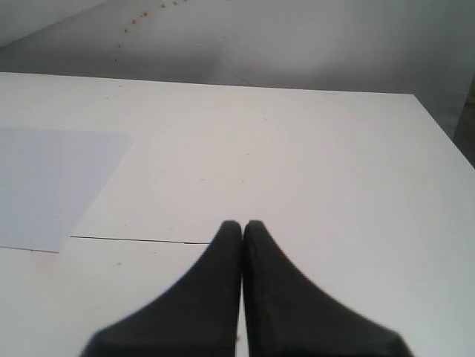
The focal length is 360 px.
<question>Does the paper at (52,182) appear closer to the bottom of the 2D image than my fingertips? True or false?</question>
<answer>False</answer>
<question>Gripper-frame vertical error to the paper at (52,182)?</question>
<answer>9.3 cm down</answer>
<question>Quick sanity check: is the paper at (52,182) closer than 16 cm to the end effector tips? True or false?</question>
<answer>False</answer>
